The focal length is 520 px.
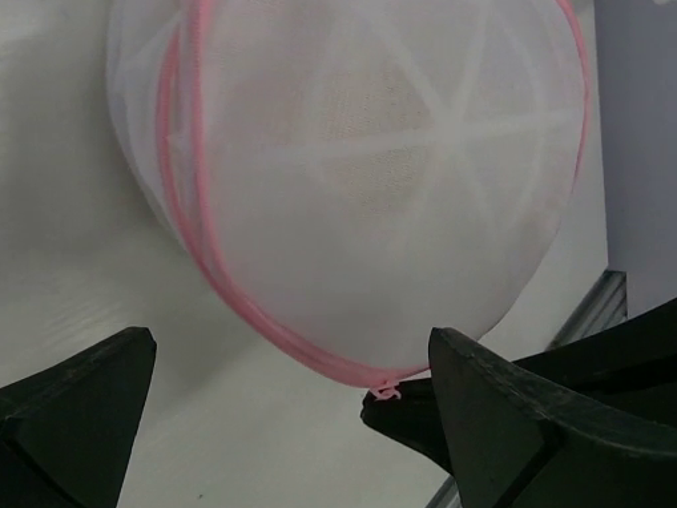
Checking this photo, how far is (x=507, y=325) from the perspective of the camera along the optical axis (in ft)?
1.65

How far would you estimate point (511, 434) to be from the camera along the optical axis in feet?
0.30

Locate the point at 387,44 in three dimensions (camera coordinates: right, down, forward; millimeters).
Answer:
(14, -62, 158)

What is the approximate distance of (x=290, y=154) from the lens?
15.0 cm

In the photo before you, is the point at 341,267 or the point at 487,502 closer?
the point at 487,502

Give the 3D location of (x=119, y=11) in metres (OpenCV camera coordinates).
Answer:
(-0.090, -0.099, 0.211)

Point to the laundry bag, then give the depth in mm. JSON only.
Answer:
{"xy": [359, 152], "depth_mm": 159}

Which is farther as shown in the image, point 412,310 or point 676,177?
point 676,177

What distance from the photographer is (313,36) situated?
14.8 cm

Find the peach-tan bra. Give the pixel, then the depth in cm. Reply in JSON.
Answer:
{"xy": [375, 132], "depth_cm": 16.0}

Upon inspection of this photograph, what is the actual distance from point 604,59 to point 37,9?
2.074ft

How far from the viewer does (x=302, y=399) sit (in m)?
0.31

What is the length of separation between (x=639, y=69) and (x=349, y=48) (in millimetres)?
599

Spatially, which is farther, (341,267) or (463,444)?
(341,267)

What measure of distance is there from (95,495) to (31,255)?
122mm

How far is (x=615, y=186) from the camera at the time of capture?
2.276 feet

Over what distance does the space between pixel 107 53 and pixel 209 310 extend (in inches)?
4.84

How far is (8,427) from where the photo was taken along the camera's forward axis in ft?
0.25

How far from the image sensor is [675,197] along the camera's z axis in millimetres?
656
